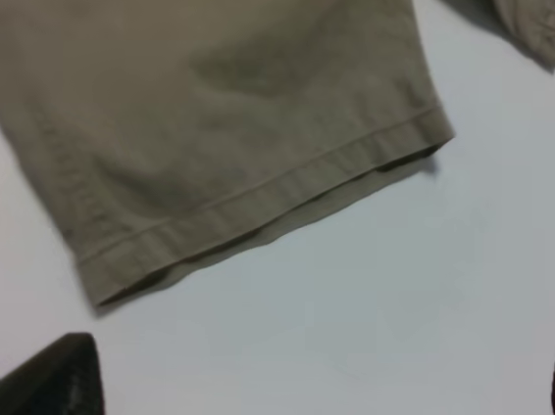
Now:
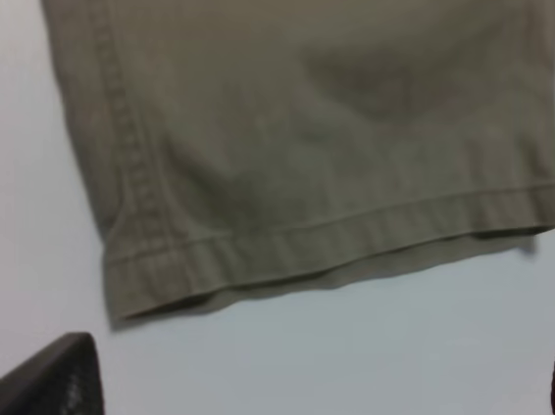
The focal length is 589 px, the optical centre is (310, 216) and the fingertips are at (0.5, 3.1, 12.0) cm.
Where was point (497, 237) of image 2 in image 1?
[398, 165]
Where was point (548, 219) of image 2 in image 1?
[434, 139]
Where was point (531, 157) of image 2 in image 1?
[408, 92]
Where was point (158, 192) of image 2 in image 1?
[101, 200]
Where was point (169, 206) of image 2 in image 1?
[113, 209]
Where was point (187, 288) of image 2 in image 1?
[144, 268]
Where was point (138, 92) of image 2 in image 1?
[66, 128]
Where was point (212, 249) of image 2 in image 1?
[157, 234]
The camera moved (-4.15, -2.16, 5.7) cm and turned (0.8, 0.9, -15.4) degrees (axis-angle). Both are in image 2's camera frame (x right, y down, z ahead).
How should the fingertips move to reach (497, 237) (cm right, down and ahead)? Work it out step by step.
Same point in image 1: (398, 165)
Lens distortion: small
With the camera's turn undone = (398, 165) rotated by (-0.8, -0.9, 15.4) degrees = (398, 197)
Shift in x = 398 - 497 = -99 px
Pixels from centre = 398 - 310 = 88 px
Depth = (focal length × move right - pixels from centre × move ahead) / shift = (589 × (-4.15) - 88 × 5.7) / (-99) = (-2444.35 - 501.6) / (-99) = -2945.95 / (-99) = 29.8 cm
Right of the camera = (x - centre x) × depth / focal length = (497 - 310) × 29.8 / 589 = 9.5 cm
Down from the camera = (y - centre y) × depth / focal length = (237 - 216) × 29.8 / 589 = 1.1 cm
Offset = (right, down, depth) - fingertips = (9.5, 1.1, 29.8) - (0.5, 3.1, 12.0) = (9.0, -2.0, 17.8) cm
Between the fingers? no
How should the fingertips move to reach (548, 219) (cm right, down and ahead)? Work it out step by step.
Same point in image 1: (434, 139)
Lens distortion: small
With the camera's turn undone = (434, 139) rotated by (-0.8, -0.9, 15.4) degrees = (439, 182)
Shift in x = 439 - 548 = -109 px
Pixels from centre = 439 - 310 = 129 px
Depth = (focal length × move right - pixels from centre × move ahead) / shift = (589 × (-4.15) - 129 × 5.7) / (-109) = (-2444.35 - 735.3) / (-109) = -3179.65 / (-109) = 29.2 cm
Right of the camera = (x - centre x) × depth / focal length = (548 - 310) × 29.2 / 589 = 11.8 cm
Down from the camera = (y - centre y) × depth / focal length = (219 - 216) × 29.2 / 589 = 0.1 cm
Offset = (right, down, depth) - fingertips = (11.8, 0.1, 29.2) - (0.5, 3.1, 12.0) = (11.3, -3.0, 17.2) cm
Between the fingers? no
